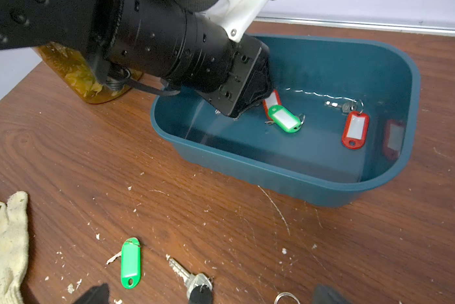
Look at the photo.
Q1. After flipping this image so top swaps with bottom, is the teal-tagged key at column 129, row 258 on the right or left?
A1. Left.

Q2. Which side of the teal-tagged key at column 129, row 258, right or left, should a spoon go if it must sit between the teal-tagged key at column 129, row 258 and the red-tagged key at column 356, row 128 in the picture?
A2. Right.

Q3. Measuring sideways from the red-tagged key at column 356, row 128, which edge of the frame, left or right, could a ruler reach in the shortest distance?
A3. Right.

Q4. If you read the image row by row starting at the bottom edge, which of the red-tagged key at column 356, row 128 or the teal-tagged key at column 129, row 258 comes up first?
A4. The teal-tagged key.

Q5. Scanning this photo from bottom to top, which of the teal-tagged key at column 129, row 258 or the red-tagged key at column 356, row 128 do you reach last?
A5. The red-tagged key.

